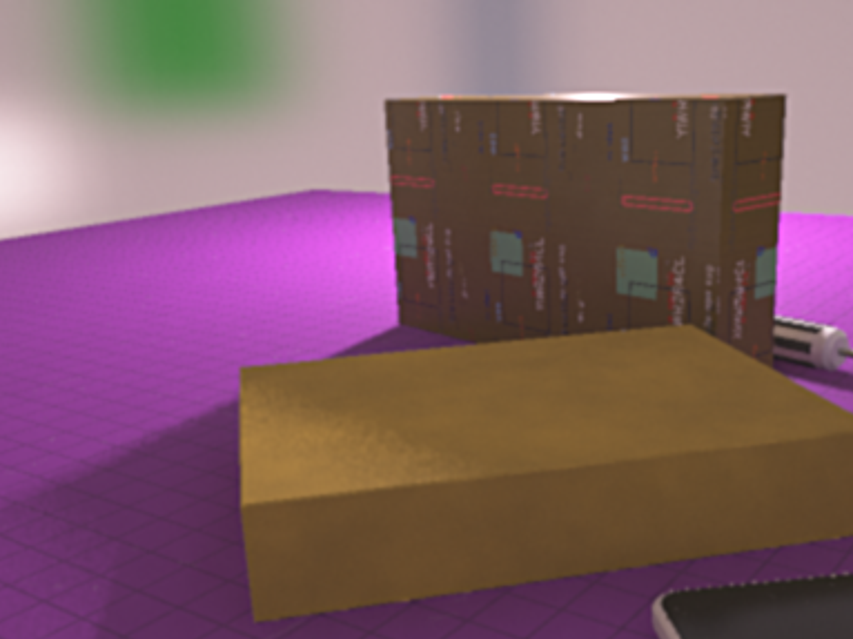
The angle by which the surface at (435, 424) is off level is 0°.
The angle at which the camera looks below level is 13°.
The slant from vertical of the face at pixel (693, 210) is 0°.
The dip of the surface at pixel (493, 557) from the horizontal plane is 90°.
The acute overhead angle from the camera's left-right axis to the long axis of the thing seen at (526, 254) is 51°.
